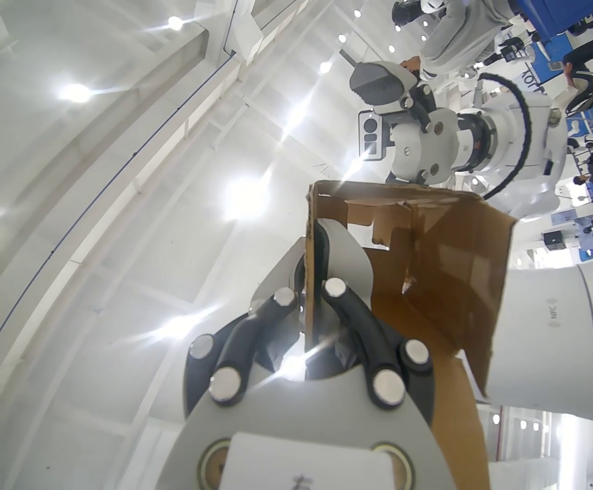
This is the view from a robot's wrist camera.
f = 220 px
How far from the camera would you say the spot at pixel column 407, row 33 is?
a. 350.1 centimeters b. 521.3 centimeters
b. 521.3 centimeters
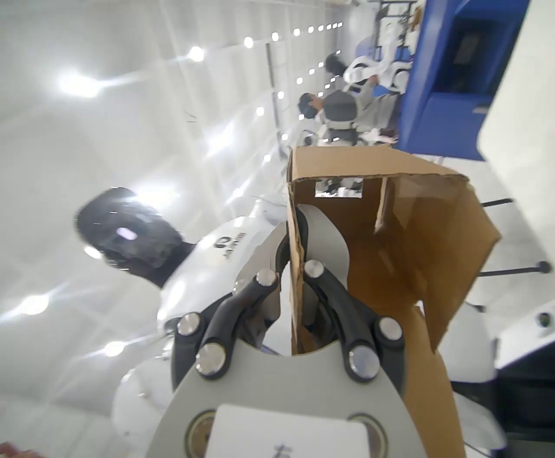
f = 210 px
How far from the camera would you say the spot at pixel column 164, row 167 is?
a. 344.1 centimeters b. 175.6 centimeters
a. 344.1 centimeters
